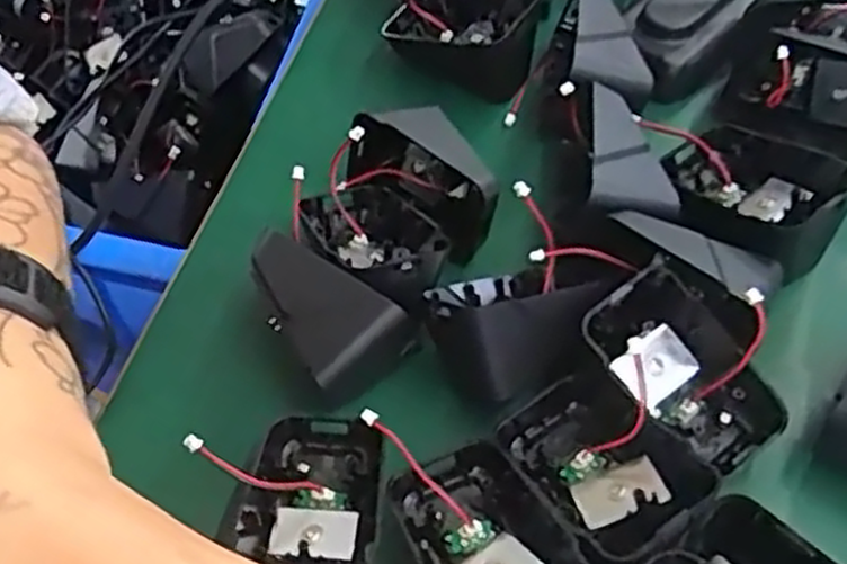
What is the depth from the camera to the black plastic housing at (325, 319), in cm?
32.5
